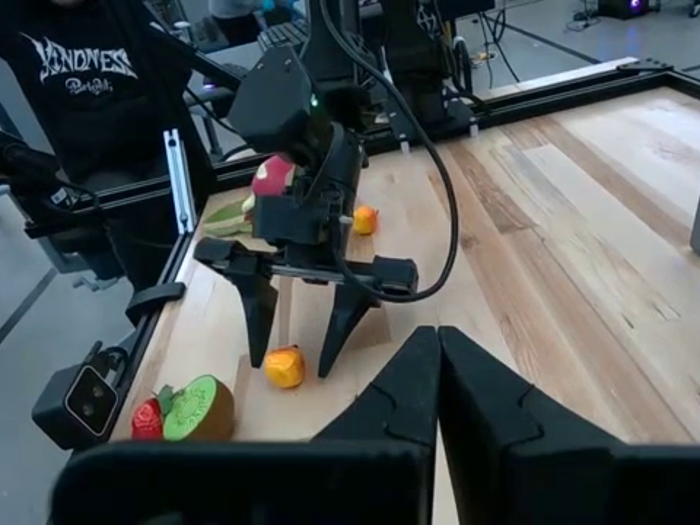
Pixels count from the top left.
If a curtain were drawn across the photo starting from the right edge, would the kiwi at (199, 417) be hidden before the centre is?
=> no
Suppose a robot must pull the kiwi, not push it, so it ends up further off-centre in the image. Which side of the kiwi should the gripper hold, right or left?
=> left
